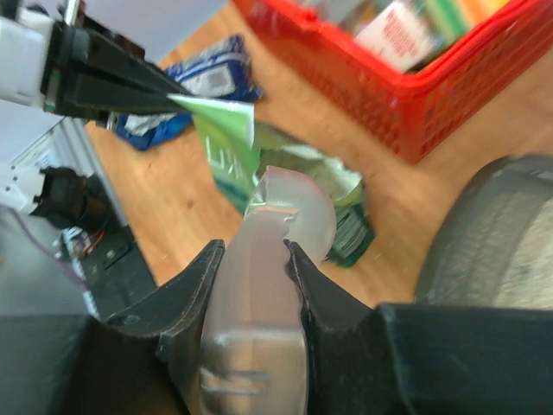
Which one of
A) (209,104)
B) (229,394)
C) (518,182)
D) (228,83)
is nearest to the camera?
(229,394)

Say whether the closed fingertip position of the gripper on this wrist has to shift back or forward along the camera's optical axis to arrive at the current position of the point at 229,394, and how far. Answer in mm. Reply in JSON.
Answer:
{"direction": "back", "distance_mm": 71}

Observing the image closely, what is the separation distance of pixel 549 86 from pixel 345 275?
14.64 inches

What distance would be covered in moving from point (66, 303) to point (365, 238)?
20.78 inches

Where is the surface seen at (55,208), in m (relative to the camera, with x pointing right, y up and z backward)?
(-0.339, -0.002, -0.545)

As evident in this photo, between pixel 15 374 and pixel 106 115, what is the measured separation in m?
0.324

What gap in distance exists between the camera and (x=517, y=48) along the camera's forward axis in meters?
0.413

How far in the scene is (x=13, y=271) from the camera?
2.304 feet

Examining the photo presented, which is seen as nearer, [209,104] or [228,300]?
[228,300]

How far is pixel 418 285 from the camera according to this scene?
42.2 centimetres

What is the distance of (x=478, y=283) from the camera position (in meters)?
0.397

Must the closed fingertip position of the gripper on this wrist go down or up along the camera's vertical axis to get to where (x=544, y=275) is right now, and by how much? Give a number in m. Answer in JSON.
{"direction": "down", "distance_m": 0.060}

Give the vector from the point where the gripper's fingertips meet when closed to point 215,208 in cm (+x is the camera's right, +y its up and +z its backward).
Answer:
(-8.6, 1.5, -46.4)

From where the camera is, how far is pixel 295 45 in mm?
498

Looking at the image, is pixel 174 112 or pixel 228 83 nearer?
pixel 174 112

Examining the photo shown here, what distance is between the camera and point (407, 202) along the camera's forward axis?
52.0 centimetres

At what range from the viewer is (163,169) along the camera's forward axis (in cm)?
67.6

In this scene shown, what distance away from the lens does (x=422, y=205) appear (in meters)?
0.513

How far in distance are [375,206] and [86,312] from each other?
507mm

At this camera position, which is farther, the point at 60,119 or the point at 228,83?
the point at 60,119

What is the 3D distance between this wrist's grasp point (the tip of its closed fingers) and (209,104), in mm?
174

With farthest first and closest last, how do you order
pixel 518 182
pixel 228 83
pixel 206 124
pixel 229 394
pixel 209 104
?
pixel 228 83
pixel 518 182
pixel 206 124
pixel 209 104
pixel 229 394

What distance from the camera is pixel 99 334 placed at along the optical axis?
0.039 m

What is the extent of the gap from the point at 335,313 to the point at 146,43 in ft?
2.816

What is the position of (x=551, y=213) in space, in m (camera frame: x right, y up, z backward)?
(0.325, -0.006, -0.458)

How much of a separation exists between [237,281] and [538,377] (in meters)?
0.080

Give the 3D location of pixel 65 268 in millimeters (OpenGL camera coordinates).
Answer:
(-394, -114, -663)
